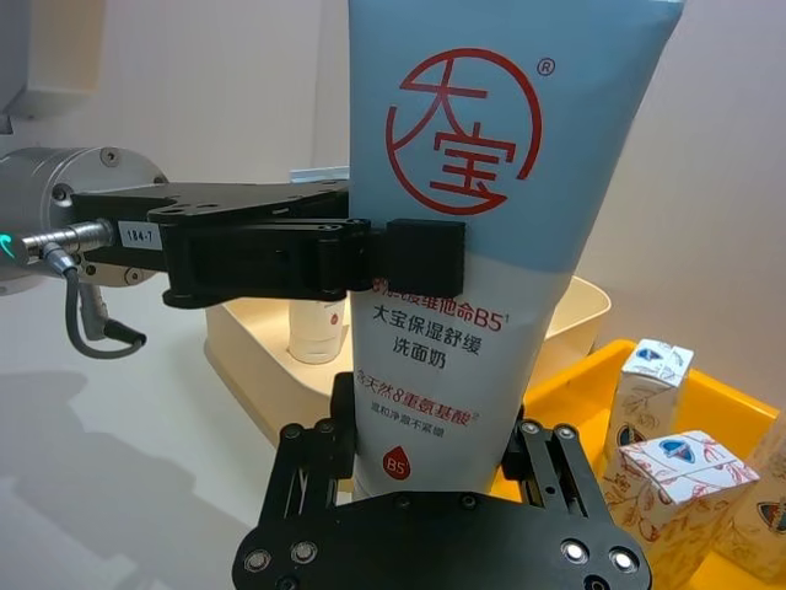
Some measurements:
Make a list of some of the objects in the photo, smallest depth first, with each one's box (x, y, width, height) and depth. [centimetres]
- small patterned box: [602, 431, 156, 159], 21.3 cm
- small patterned box: [604, 339, 90, 121], 30.2 cm
- beige plastic bin: [206, 277, 404, 167], 34.5 cm
- yellow plastic bin: [494, 340, 292, 250], 37.7 cm

